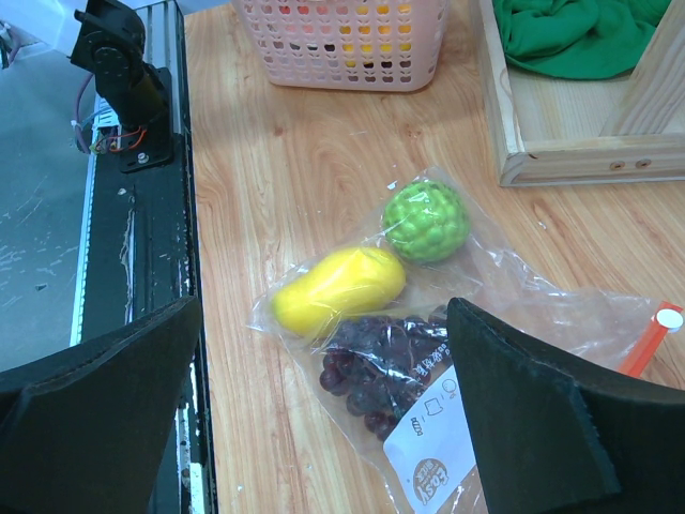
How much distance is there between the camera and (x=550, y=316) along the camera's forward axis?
1.211 ft

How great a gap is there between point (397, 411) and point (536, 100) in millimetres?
409

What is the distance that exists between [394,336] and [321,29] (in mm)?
357

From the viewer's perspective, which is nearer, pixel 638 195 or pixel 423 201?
pixel 423 201

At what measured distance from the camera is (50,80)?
66.4 centimetres

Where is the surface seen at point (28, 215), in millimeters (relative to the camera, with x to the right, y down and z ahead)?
(-393, -49, 520)

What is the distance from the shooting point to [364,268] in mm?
352

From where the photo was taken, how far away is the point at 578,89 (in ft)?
1.61

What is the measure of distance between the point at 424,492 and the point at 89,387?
0.24 meters

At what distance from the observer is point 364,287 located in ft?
1.15

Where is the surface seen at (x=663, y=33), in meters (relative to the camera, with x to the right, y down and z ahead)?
(0.245, -0.167, 0.312)

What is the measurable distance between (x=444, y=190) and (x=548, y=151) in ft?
0.39

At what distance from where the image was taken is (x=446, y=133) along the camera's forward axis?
0.49m

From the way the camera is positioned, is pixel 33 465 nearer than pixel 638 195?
Yes

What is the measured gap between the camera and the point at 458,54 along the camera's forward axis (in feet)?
1.83

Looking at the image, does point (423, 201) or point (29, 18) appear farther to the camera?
point (29, 18)

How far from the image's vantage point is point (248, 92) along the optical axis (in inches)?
22.99
